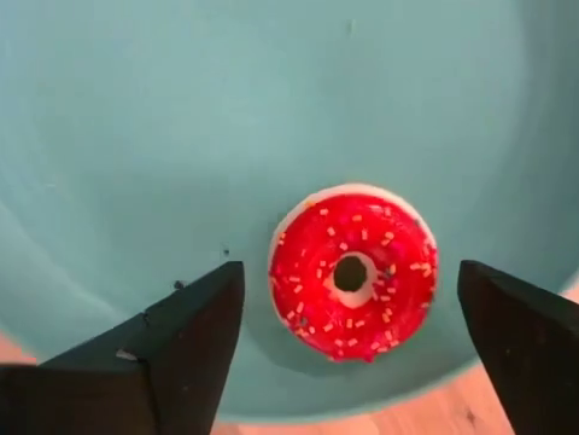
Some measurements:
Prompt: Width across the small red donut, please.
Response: 4.5 cm

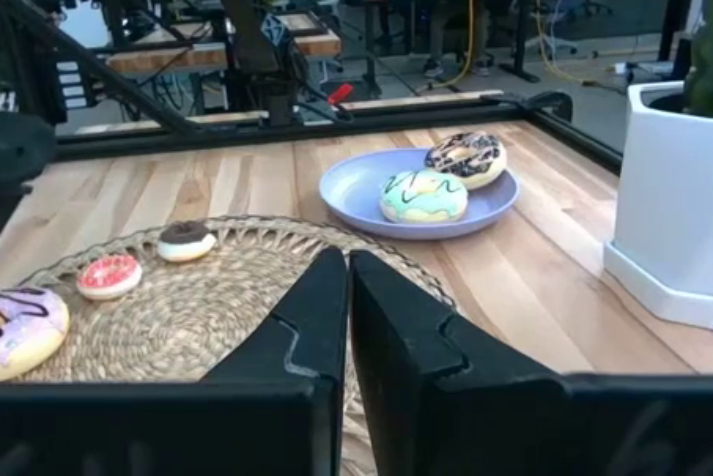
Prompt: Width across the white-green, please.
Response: 8.0 cm

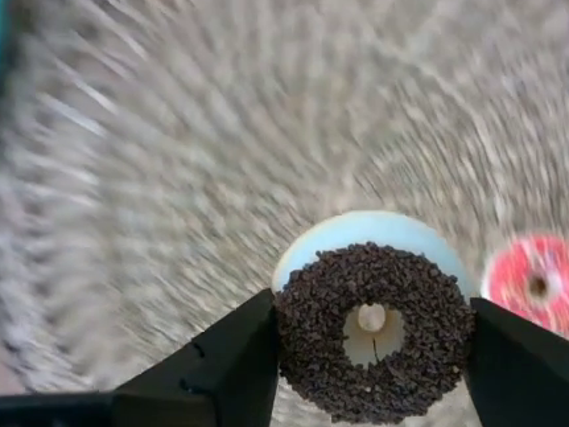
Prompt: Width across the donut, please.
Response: 4.2 cm

